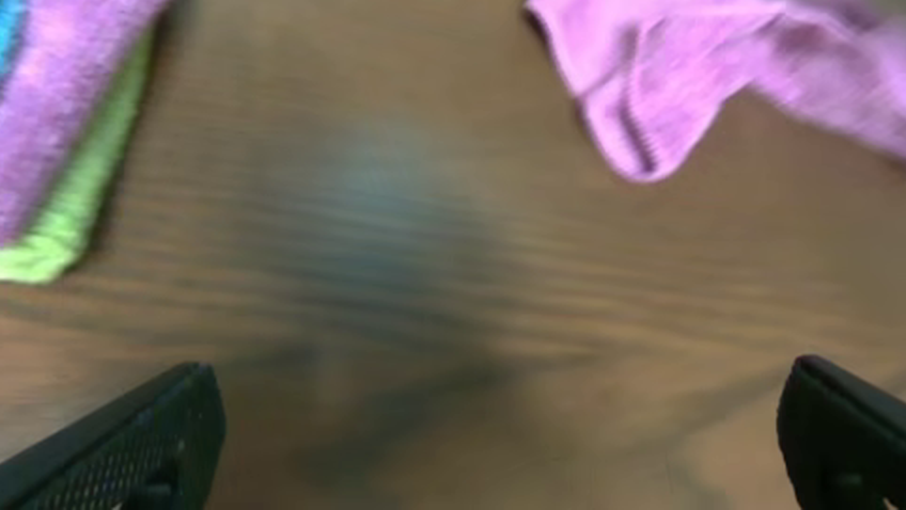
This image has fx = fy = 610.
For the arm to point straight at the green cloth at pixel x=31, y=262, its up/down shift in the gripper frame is 2.2 centimetres down.
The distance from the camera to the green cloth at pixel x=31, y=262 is 16.5 centimetres.
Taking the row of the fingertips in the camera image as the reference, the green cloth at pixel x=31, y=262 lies above it.
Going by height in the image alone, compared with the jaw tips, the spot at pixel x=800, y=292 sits higher.
